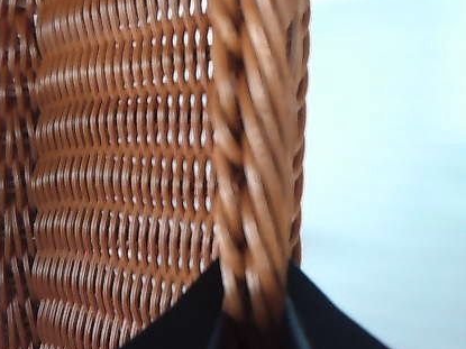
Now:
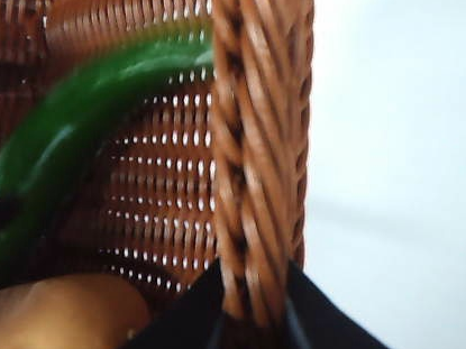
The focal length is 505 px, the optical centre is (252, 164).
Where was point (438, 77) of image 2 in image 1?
hidden
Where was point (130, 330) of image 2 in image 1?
on the gripper
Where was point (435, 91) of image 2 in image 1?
hidden
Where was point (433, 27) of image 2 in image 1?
hidden
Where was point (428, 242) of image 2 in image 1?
hidden
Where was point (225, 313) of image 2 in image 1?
on the gripper
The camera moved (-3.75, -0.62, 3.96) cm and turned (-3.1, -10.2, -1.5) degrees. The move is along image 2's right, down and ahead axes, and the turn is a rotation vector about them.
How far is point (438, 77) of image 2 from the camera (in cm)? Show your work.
In image 1: hidden, so can't triangulate
Depth by eye ~ 30.5 cm
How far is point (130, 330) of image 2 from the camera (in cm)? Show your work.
In image 1: it moves with the camera, so can't triangulate
Depth by eye ~ 8.8 cm
